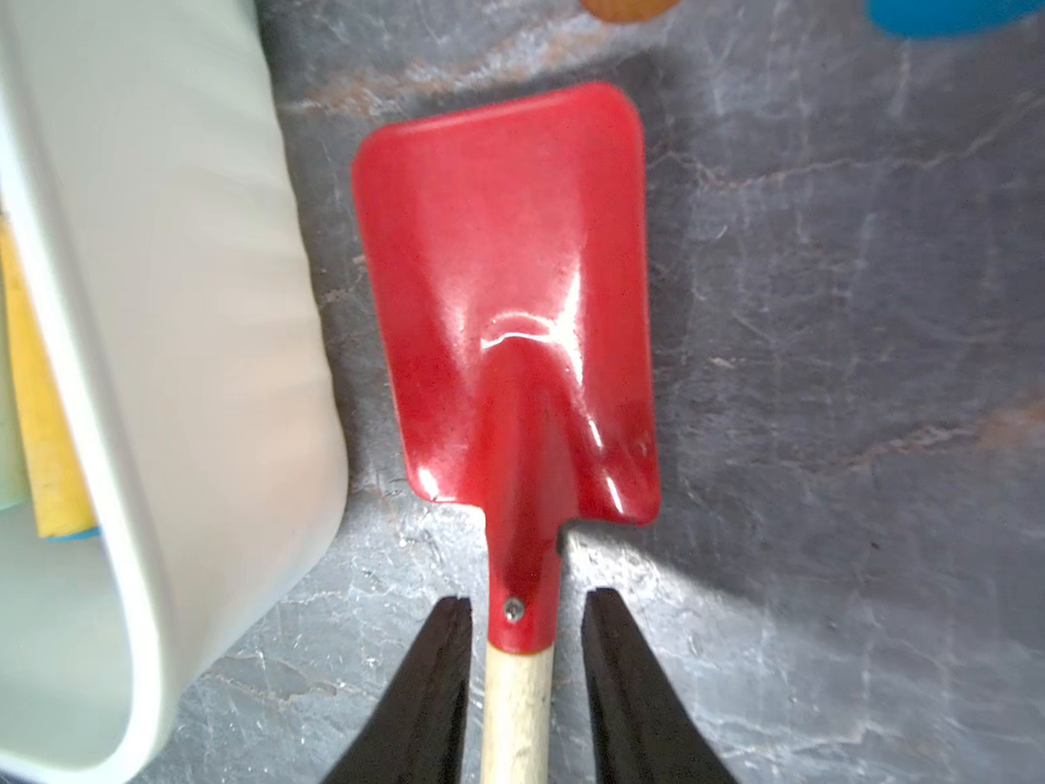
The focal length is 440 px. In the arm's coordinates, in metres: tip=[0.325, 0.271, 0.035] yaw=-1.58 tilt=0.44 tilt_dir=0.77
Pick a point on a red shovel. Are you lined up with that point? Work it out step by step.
Red shovel: at (499, 197)
Going straight down, the gripper lands at: (543, 607)
Gap right in the picture ≈ -0.011 m
Gap up in the picture ≈ 0.086 m
Picture right, in the arm's axes = (cos(yaw), sin(yaw)) = (cos(-1.58), sin(-1.58)) = (-0.009, -1.000)
Picture up, in the arm's axes = (-sin(yaw), cos(yaw)) = (1.000, -0.009)
Move = gap right × picture right + gap up × picture up = -0.011 × (-0.009, -1.000) + 0.086 × (1.000, -0.009) = (0.086, 0.010) m
Target = tip + move = (0.325, 0.271) + (0.086, 0.010) = (0.411, 0.281) m
Distance to move = √(0.086² + 0.010²) = 0.087 m
Lined up (within 0.02 m)? 0.087 ≥ 0.02, so no
